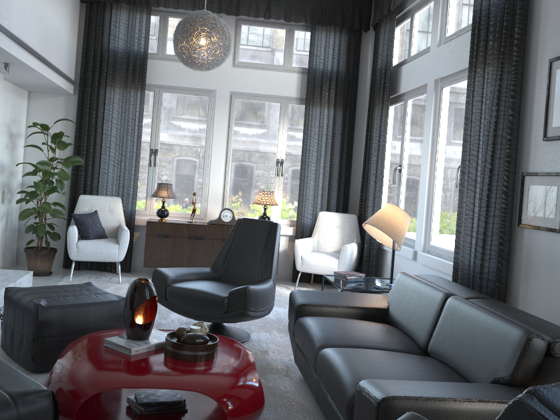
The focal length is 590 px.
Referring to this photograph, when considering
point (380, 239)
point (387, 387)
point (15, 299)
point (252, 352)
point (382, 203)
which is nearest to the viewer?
point (387, 387)

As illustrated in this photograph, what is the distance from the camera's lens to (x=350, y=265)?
610 cm

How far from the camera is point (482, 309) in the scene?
2690mm

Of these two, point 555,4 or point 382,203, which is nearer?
point 555,4

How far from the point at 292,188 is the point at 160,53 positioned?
2113mm

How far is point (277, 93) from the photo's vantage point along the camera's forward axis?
6.67 meters

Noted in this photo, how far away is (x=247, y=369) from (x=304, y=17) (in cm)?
477

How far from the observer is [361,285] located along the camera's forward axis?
4.39m

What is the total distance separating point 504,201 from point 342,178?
3112 millimetres

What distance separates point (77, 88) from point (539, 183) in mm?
4851

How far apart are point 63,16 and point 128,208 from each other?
208 cm

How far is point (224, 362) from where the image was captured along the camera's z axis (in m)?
2.67

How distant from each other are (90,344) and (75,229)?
3.11 m

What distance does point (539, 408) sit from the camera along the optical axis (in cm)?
96

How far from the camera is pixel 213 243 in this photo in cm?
618

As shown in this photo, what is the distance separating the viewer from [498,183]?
3767 millimetres

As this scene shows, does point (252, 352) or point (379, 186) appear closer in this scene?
point (252, 352)

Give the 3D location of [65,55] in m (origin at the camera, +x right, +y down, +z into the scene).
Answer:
(-2.14, -1.54, 5.77)

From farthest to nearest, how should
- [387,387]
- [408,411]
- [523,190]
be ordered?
[523,190]
[387,387]
[408,411]

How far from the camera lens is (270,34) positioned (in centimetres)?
664

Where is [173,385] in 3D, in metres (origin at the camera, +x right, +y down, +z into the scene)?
(-0.43, 0.70, 2.40)

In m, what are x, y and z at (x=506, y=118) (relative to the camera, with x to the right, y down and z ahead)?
(1.42, -0.57, 3.73)

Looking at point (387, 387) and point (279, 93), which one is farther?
point (279, 93)
